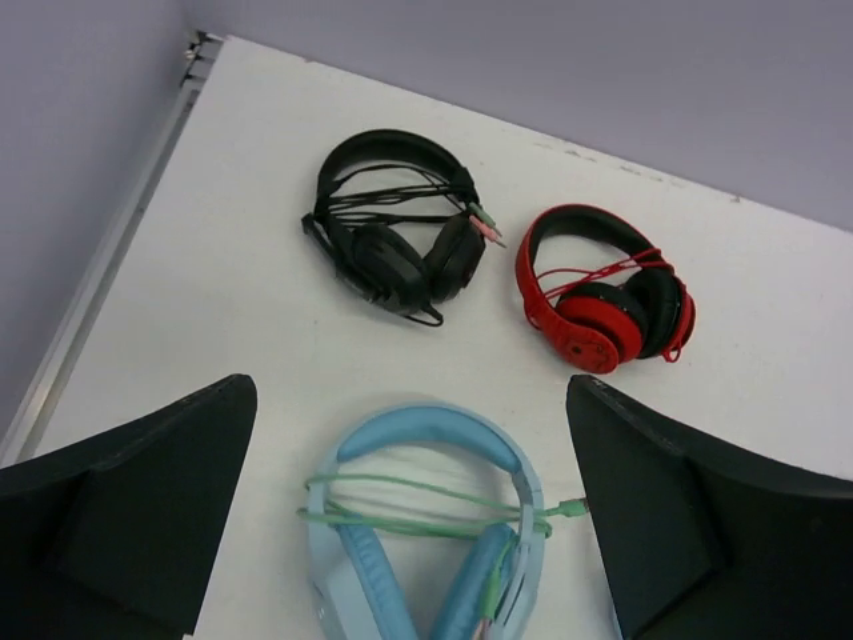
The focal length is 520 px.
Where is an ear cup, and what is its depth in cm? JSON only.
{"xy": [365, 552], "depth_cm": 33.3}
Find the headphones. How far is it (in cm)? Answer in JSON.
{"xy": [603, 326], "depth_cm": 45.9}
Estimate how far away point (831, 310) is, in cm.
63.3
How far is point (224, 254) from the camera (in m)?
0.483
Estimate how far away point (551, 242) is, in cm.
57.1
